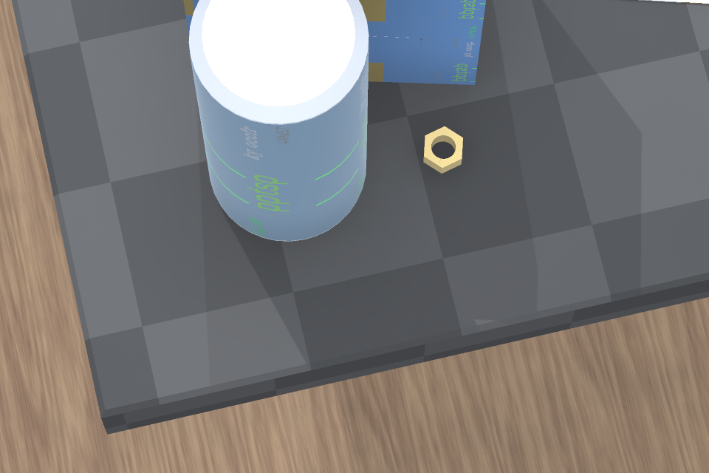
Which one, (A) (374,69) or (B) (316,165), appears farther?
(A) (374,69)

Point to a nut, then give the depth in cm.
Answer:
(447, 137), 95.4 cm

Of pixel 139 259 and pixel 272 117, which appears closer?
pixel 272 117

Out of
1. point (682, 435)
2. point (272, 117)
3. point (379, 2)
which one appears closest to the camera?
point (272, 117)

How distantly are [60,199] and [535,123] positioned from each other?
0.16 metres

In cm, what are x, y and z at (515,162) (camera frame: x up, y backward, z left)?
(2.5, -95.6, -5.5)

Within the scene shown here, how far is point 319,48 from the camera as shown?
0.82 meters

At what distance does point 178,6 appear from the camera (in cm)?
97.2

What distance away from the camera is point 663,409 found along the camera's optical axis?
6.183 ft

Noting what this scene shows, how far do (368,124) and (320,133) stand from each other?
12.0 centimetres

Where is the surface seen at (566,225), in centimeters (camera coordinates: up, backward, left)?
(0.4, -95.0, -7.1)

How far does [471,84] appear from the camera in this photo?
3.159ft

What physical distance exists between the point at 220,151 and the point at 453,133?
0.11 metres

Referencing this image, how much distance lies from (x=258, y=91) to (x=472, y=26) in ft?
0.37

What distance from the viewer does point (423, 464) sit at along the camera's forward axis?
1.87m

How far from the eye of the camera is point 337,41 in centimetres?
82.6

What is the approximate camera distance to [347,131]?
861mm

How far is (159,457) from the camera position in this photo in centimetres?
187.5
